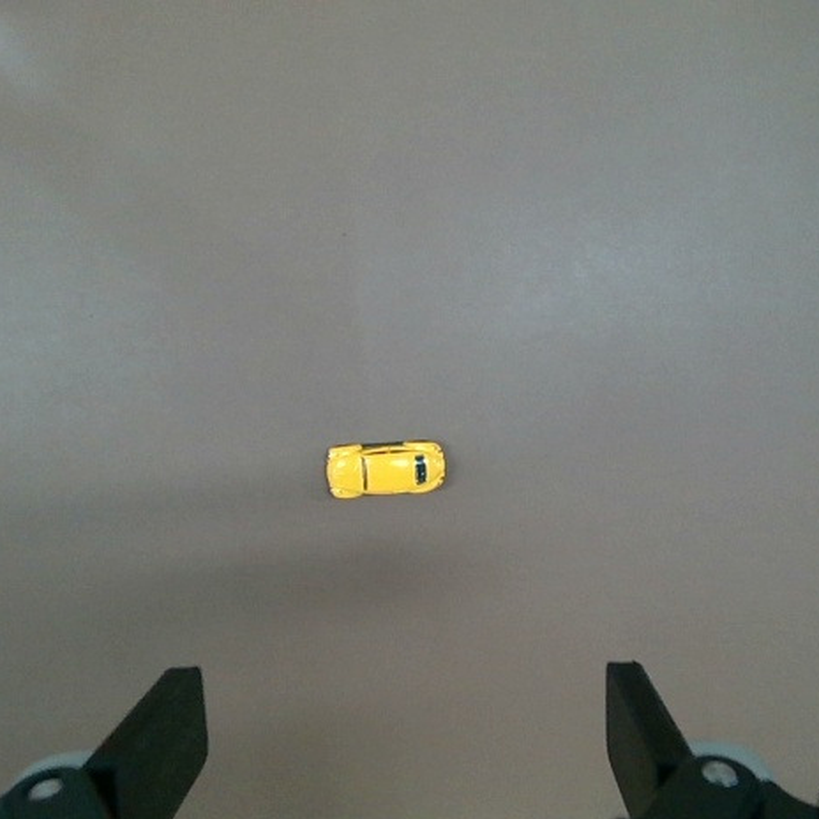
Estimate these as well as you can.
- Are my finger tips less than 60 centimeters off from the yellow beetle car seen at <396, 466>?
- yes
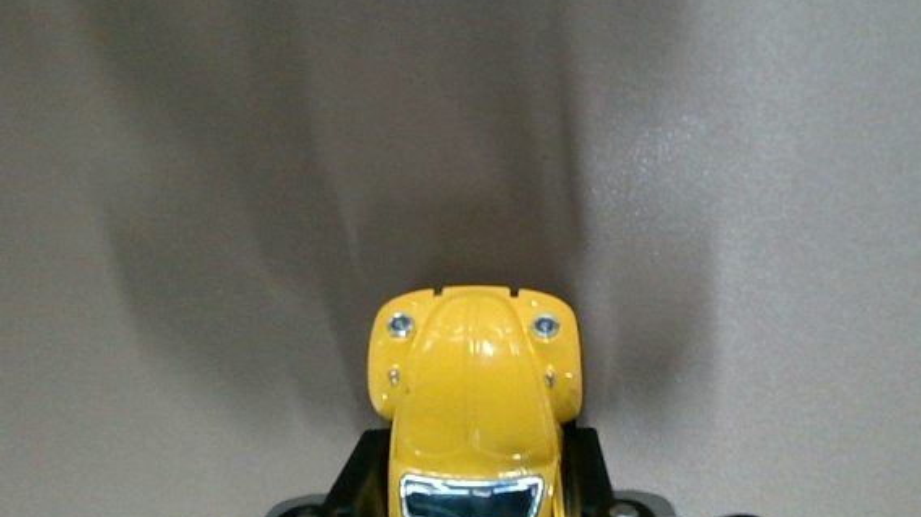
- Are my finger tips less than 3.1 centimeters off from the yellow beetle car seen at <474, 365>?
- no
